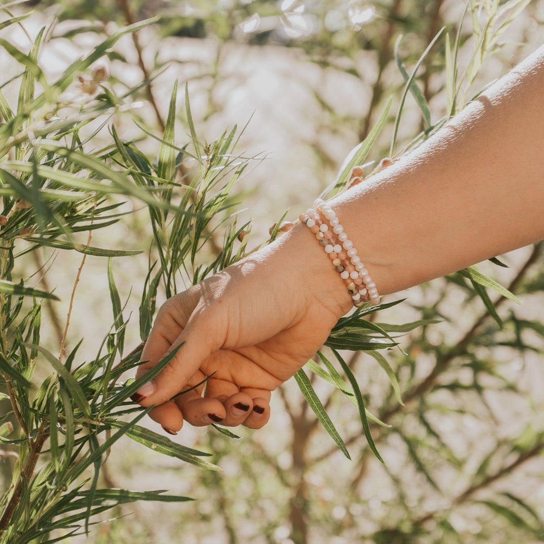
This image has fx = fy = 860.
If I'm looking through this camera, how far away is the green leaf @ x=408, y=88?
Approx. 0.475 meters.
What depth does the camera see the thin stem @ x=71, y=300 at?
Approx. 0.394 meters.
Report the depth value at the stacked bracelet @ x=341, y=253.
Approx. 0.454 meters.
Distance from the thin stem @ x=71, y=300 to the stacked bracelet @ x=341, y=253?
Approx. 0.144 meters.
